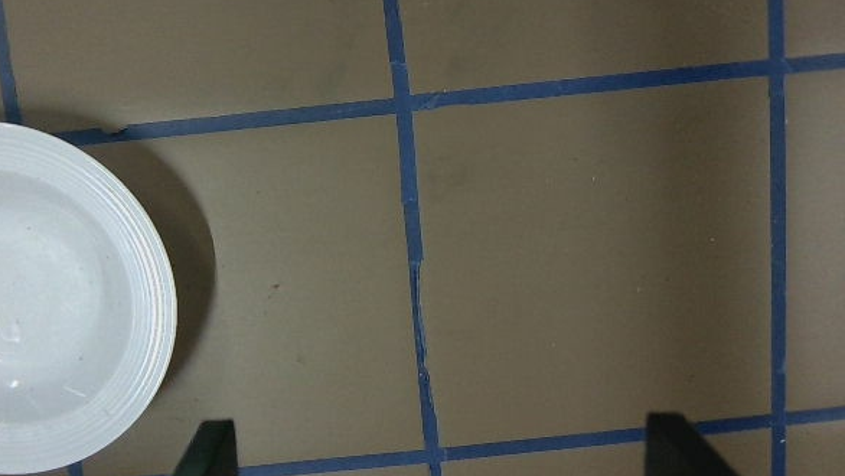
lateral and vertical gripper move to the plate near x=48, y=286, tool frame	232 mm to the left / 30 mm down.
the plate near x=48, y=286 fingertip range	358 mm.
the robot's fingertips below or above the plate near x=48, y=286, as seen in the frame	Below.
